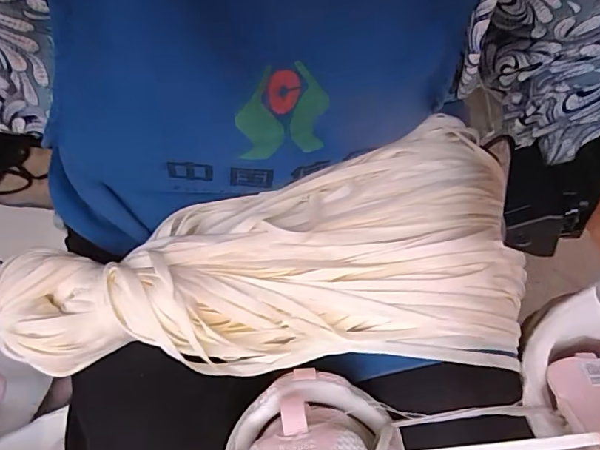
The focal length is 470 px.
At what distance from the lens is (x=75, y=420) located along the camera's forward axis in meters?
0.351

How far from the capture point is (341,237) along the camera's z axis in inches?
12.93

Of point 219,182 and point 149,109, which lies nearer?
point 149,109

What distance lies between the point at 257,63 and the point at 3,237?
0.782 m

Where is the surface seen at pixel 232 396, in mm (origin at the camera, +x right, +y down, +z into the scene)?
(-49, 124, 341)

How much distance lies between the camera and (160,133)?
28.5cm

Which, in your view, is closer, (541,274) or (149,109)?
(149,109)

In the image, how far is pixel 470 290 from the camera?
0.332m

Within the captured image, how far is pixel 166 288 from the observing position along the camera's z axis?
0.300 m

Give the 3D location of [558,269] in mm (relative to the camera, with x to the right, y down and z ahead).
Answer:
(228, 39, 418)

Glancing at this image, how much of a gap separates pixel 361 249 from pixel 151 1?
0.653 ft

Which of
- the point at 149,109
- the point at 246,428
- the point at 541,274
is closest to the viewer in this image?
the point at 149,109

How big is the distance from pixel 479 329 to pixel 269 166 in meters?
0.182

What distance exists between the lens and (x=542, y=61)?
0.303m

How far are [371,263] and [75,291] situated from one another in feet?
0.672

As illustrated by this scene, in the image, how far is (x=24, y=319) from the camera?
0.309 meters

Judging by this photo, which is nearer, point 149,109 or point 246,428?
point 149,109

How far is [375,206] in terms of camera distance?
33.9cm

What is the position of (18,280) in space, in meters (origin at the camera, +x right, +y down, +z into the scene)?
(-0.185, 0.037, 0.308)

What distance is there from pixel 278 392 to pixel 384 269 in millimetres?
111

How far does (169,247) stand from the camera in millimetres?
323

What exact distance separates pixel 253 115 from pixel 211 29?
5.6 cm

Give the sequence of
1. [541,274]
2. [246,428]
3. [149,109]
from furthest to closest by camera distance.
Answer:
[541,274] → [246,428] → [149,109]
